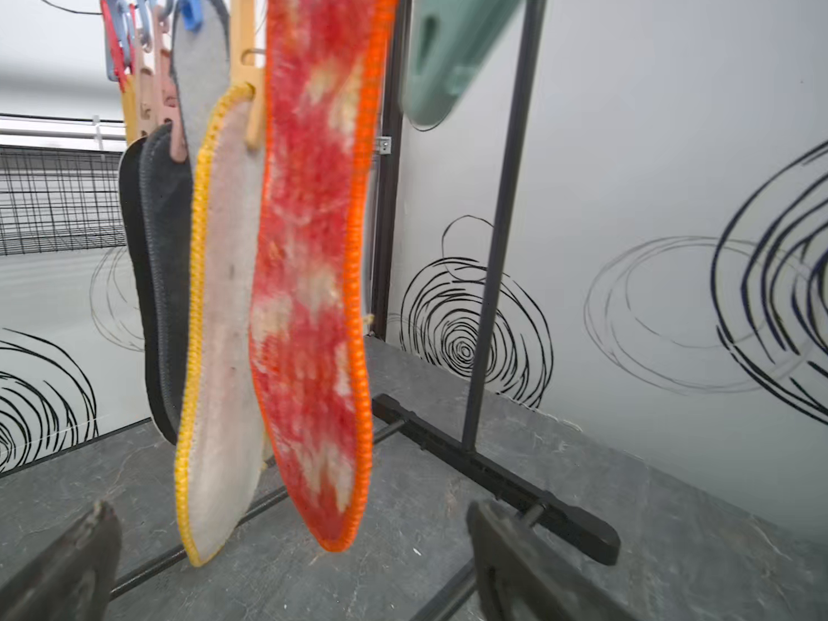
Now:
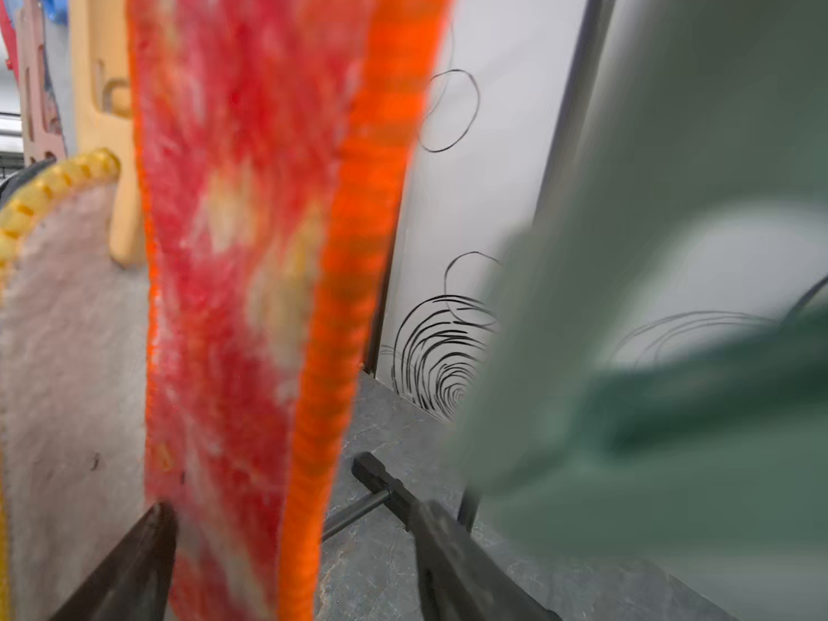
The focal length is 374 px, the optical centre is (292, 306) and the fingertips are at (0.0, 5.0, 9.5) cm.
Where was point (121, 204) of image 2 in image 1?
[254, 112]
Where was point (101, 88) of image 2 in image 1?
[242, 60]
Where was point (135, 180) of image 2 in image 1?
[261, 98]
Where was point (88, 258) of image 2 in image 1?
[239, 138]
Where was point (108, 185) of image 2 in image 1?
[249, 100]
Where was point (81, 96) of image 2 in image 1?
[233, 58]
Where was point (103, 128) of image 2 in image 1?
[245, 72]
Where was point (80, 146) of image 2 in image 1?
[232, 82]
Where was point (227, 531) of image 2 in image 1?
[313, 266]
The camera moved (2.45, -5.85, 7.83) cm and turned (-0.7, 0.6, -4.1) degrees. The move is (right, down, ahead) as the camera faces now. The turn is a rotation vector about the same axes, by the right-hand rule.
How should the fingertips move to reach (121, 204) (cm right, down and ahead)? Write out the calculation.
In image 1: (254, 112)
Lens distortion: small
Corrected for the turn = (254, 112) rotated by (0.7, -0.6, 4.1) degrees = (264, 104)
Parallax in x = 264 - 121 = 143 px
Pixels from centre = 264 - 292 = -28 px
Depth = (focal length * move right - pixels from centre * move ahead) / parallax = (374 * 2.45 - (-28) * 7.83) / 143 = (916.3 - (-219.24)) / 143 = 1135.54 / 143 = 7.9 cm
Right of the camera ~ -3.7 cm
Down from the camera ~ -2.0 cm
Offset = (right, down, depth) - fingertips = (-3.7, -2.0, 7.9) - (0.0, 5.0, 9.5) = (-3.7, -7.0, -1.6) cm
Between the fingers? no
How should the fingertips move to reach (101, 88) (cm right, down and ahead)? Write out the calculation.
In image 1: (242, 60)
Lens distortion: small
Corrected for the turn = (242, 60) rotated by (0.7, -0.6, 4.1) degrees = (256, 50)
Parallax in x = 256 - 101 = 155 px
Pixels from centre = 256 - 292 = -36 px
Depth = (focal length * move right - pixels from centre * move ahead) / parallax = (374 * 2.45 - (-36) * 7.83) / 155 = (916.3 - (-281.88)) / 155 = 1198.18 / 155 = 7.7 cm
Right of the camera ~ -4.0 cm
Down from the camera ~ -4.2 cm
Offset = (right, down, depth) - fingertips = (-4.0, -4.2, 7.7) - (0.0, 5.0, 9.5) = (-4.0, -9.2, -1.8) cm
Between the fingers? no
